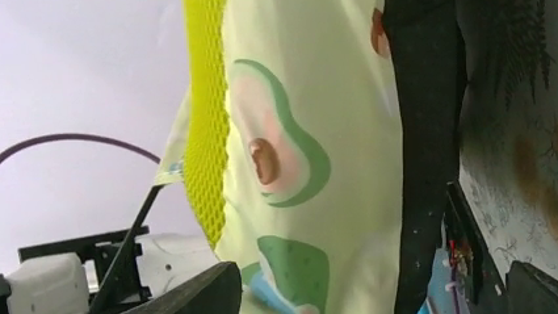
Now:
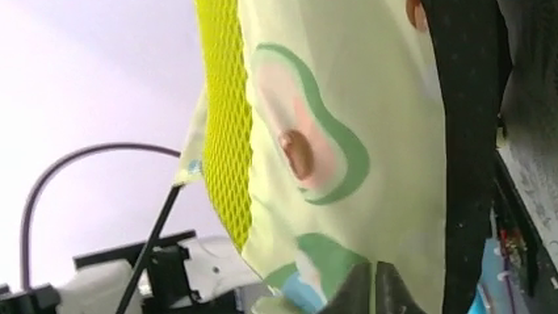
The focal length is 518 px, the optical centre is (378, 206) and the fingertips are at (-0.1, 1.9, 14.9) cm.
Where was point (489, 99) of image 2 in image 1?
[445, 119]
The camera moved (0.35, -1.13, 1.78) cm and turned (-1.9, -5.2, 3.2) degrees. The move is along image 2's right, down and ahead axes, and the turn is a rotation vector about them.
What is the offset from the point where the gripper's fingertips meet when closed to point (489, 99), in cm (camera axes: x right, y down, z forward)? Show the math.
Match in image 1: (445, 119)
Lens distortion: small
With the camera's turn undone = (445, 119) rotated by (1.9, 5.2, -3.2) degrees = (488, 95)
Shift in y = 95 - 99 = -4 px, too small to triangulate
Depth by eye ~ 18.0 cm
Right of the camera = (x - centre x) * depth / focal length = (489 - 378) * 18.0 / 518 = 3.9 cm
Down from the camera = (y - centre y) * depth / focal length = (99 - 206) * 18.0 / 518 = -3.7 cm
Offset = (right, down, depth) - fingertips = (3.9, -3.7, 18.0) - (-0.1, 1.9, 14.9) = (4.0, -5.6, 3.1) cm
Between the fingers? no
